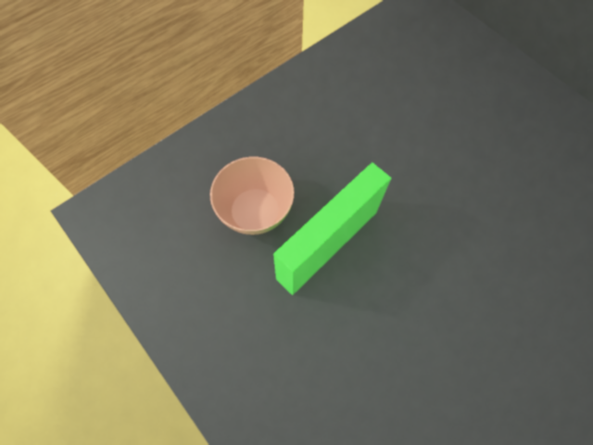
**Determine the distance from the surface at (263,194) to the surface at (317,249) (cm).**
15.9 cm.

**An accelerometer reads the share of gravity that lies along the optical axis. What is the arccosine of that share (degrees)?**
23°.

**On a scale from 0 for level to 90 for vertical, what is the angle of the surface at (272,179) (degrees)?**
67°.

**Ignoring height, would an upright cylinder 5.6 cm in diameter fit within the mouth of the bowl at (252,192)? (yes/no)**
Yes.

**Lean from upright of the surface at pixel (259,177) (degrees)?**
25°.

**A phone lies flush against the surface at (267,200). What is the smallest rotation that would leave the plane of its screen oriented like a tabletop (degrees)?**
0°.

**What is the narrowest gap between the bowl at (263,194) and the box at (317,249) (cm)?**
3.7 cm.

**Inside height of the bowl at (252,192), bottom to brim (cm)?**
5.0 cm.

